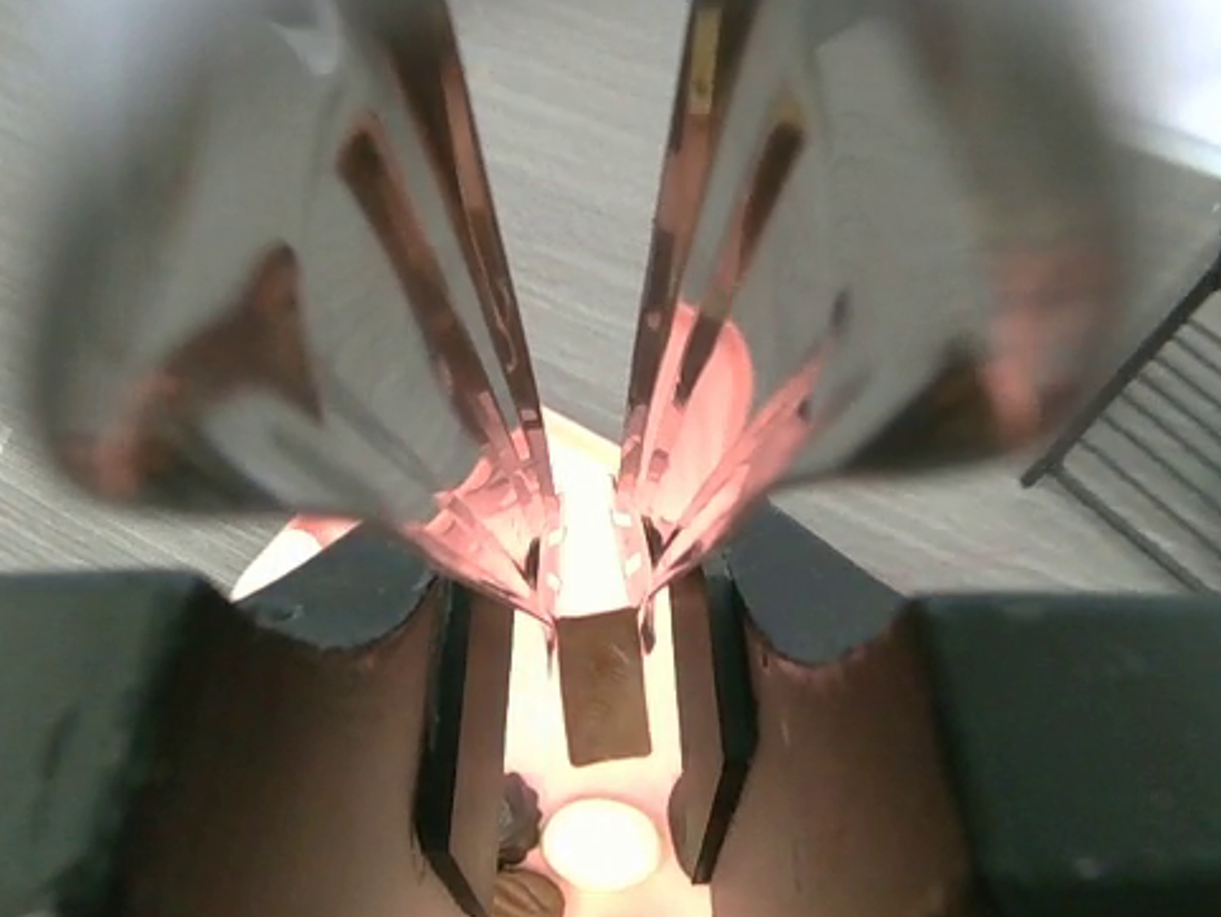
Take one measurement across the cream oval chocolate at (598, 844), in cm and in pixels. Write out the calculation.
Actual size ≈ 3.7 cm
Opposite edges: (543, 844), (659, 844)
Apparent size = 659 - 543 = 116 px
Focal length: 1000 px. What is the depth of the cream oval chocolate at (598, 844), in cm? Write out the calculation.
Distance from the camera = focal length · actual size / apparent size = 1000 · 3.7 / 116 = 31.9 cm
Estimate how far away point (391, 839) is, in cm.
6.7
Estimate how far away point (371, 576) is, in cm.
8.6
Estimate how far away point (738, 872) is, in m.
0.078
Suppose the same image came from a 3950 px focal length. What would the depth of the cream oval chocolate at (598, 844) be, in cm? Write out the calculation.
Distance from the camera = focal length · actual size / apparent size = 3950 · 3.7 / 116 = 126.0 cm
